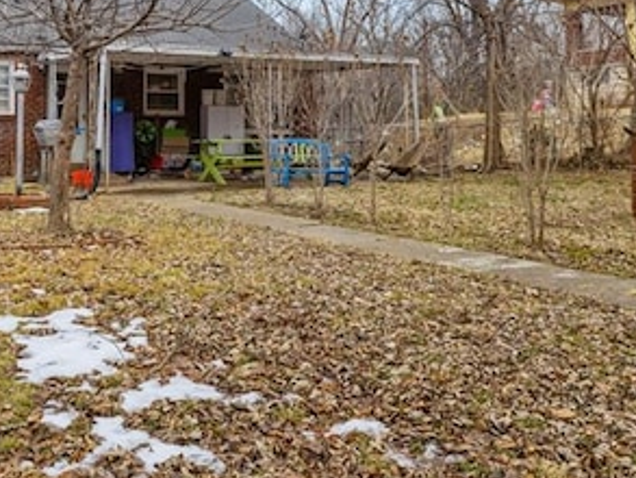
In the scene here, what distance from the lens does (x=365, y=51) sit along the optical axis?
16.9 m

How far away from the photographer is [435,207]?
1055 cm

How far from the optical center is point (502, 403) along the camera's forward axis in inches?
144

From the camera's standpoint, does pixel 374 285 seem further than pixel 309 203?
No

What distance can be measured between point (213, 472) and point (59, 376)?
1.16m

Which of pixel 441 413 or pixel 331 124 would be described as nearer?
pixel 441 413

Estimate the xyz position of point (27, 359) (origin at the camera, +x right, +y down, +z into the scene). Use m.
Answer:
(-1.46, 0.61, 3.82)

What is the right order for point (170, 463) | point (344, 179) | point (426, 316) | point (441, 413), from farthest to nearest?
1. point (344, 179)
2. point (426, 316)
3. point (441, 413)
4. point (170, 463)

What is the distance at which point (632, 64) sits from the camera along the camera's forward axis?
15.9 metres

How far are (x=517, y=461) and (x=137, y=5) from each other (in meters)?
5.31

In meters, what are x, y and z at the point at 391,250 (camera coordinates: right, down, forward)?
(0.64, 0.09, 7.34)

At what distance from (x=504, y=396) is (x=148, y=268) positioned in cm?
314

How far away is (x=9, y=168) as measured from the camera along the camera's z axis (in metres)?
13.9

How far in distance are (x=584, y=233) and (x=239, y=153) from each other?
7567 mm

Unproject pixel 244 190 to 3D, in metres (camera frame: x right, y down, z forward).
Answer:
(-1.20, -0.79, 12.51)

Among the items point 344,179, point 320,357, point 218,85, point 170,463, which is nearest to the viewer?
point 170,463

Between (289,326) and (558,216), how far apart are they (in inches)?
236

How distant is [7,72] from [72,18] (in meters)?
7.91

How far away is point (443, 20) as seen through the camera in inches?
752

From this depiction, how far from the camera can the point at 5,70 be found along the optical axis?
13.4m

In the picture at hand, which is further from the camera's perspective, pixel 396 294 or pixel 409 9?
pixel 409 9

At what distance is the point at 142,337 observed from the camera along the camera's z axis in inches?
169

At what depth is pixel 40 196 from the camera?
9.72 metres
